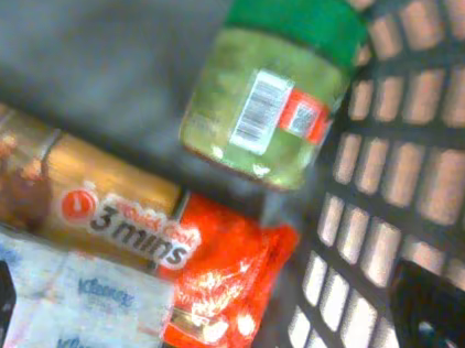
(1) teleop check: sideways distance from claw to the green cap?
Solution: Right by 1.4 inches.
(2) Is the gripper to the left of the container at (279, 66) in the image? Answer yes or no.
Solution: Yes.
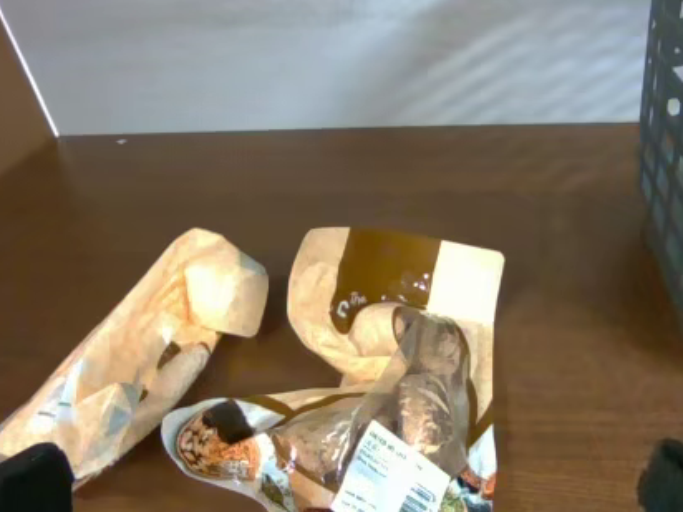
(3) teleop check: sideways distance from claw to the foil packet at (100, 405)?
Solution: Left by 5.0 inches.
